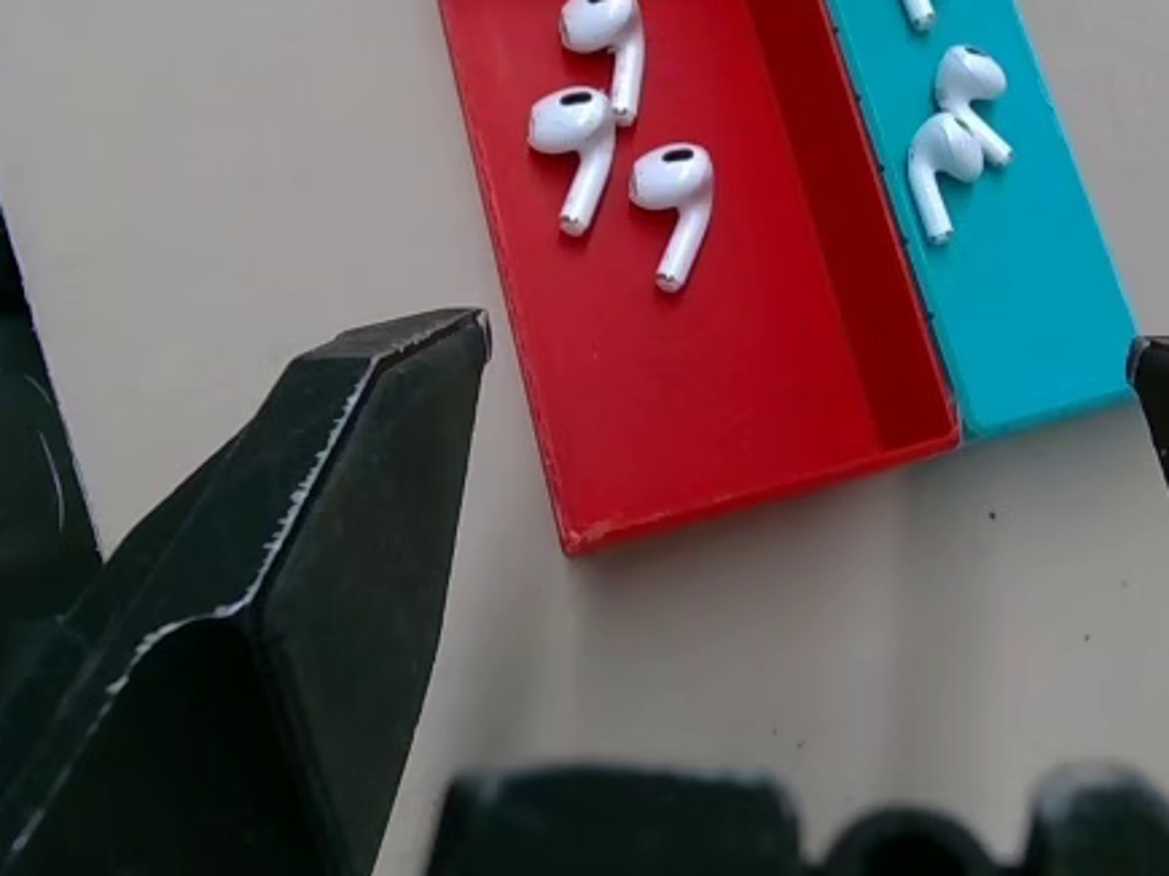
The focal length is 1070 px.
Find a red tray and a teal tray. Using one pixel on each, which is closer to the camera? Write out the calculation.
Red tray: pixel (783, 377), depth ≈ 22.3 cm
Teal tray: pixel (1019, 291), depth ≈ 24.8 cm
Depths: 22.3 < 24.8
Closer: red tray
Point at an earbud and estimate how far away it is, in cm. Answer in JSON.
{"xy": [603, 20], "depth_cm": 22.7}
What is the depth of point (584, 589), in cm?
20.0
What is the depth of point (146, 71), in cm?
20.9
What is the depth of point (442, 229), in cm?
21.6
